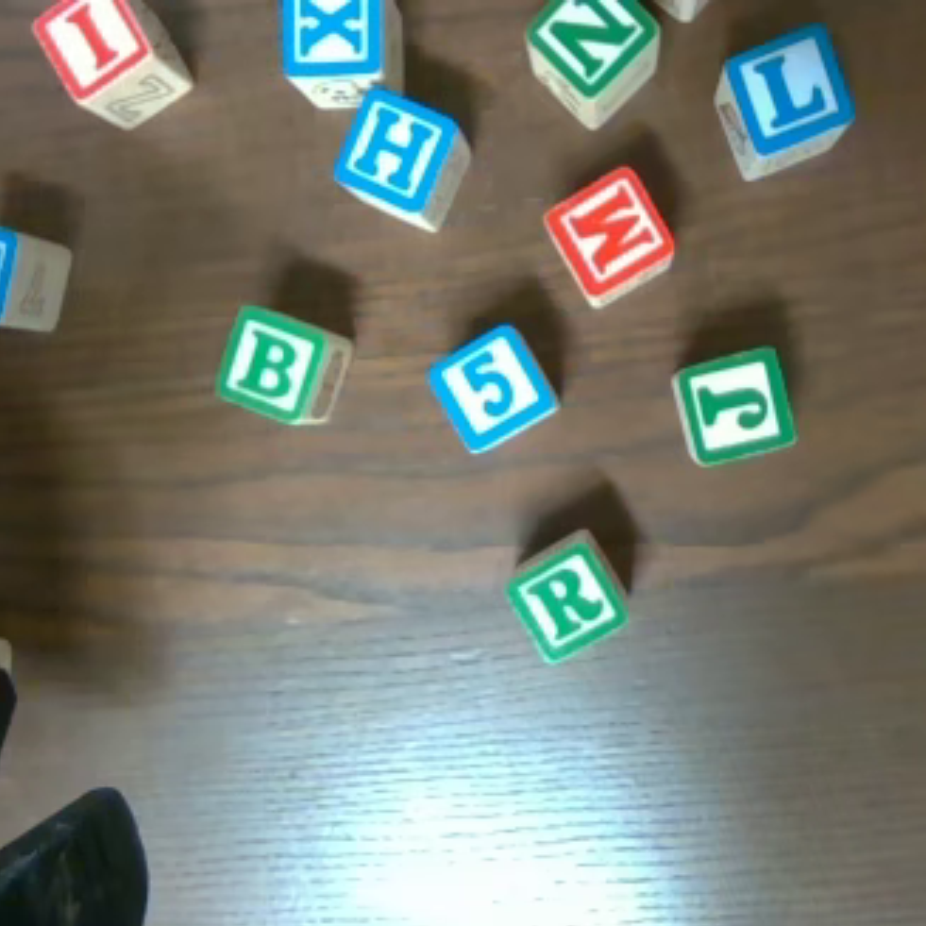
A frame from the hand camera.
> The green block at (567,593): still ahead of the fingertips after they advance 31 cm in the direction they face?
No
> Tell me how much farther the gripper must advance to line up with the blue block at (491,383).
Approximately 20.0 cm
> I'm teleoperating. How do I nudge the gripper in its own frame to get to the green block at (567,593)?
1.1 cm right, then 7.3 cm down, then 17.8 cm forward
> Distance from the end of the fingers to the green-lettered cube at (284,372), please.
Approximately 22.1 cm
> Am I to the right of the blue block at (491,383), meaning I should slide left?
Yes
